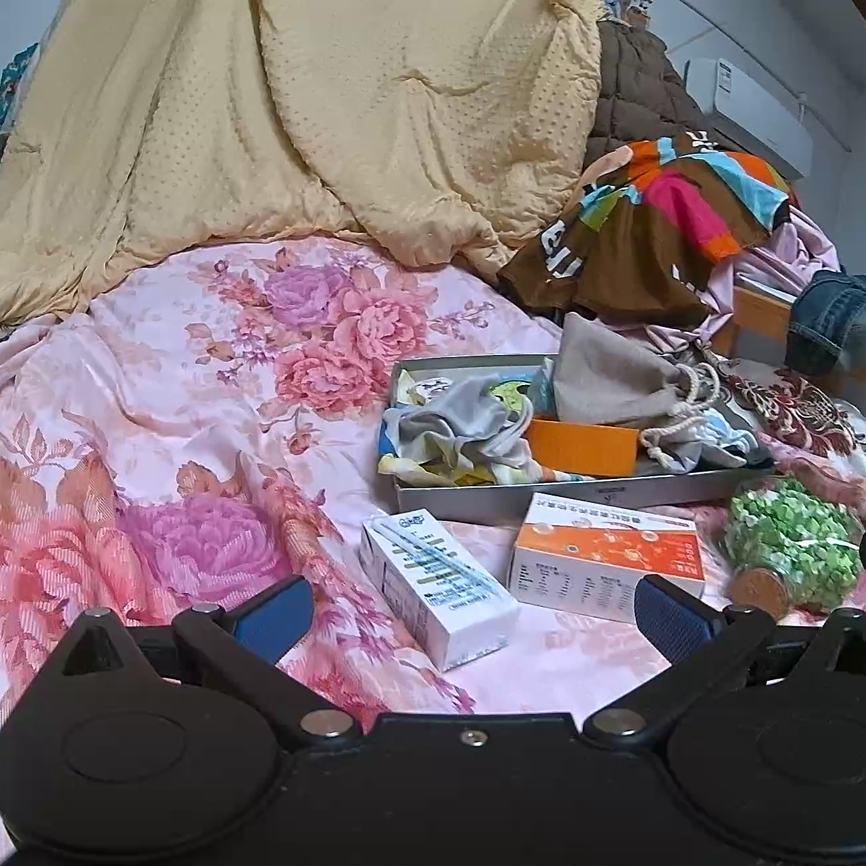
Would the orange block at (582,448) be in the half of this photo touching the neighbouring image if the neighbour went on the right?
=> yes
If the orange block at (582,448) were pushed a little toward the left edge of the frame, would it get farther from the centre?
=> no
